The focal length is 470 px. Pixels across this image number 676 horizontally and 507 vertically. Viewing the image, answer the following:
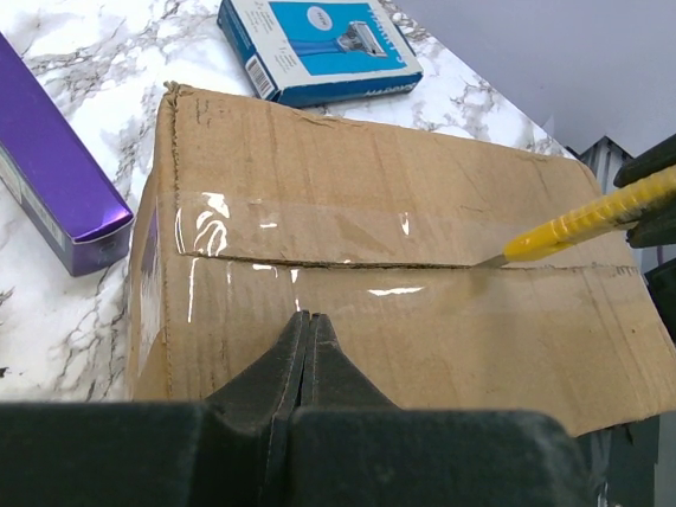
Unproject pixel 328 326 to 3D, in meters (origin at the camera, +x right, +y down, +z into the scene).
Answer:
(-0.003, 0.021, 0.131)

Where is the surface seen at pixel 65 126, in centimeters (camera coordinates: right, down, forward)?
(-16.6, -7.8, 28.0)

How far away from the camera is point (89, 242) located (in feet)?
0.851

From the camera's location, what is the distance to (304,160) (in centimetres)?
18.2

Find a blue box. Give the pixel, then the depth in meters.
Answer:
(317, 46), 0.456 meters

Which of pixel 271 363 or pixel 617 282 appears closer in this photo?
pixel 271 363

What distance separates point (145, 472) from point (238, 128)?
0.158 meters

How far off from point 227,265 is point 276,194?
1.39 inches

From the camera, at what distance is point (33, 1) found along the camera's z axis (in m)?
0.366

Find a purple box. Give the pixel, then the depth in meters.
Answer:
[31,154], 0.263 meters

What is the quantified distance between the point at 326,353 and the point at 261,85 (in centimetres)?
35.9

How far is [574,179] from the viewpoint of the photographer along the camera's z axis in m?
0.267

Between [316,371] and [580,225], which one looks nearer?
[316,371]

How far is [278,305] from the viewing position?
14.8 centimetres

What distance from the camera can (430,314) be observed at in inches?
6.82

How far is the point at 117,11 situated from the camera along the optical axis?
40.0 cm

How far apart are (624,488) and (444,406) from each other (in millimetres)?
374

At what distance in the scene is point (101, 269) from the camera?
0.300m

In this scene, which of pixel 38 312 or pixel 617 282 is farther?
pixel 38 312
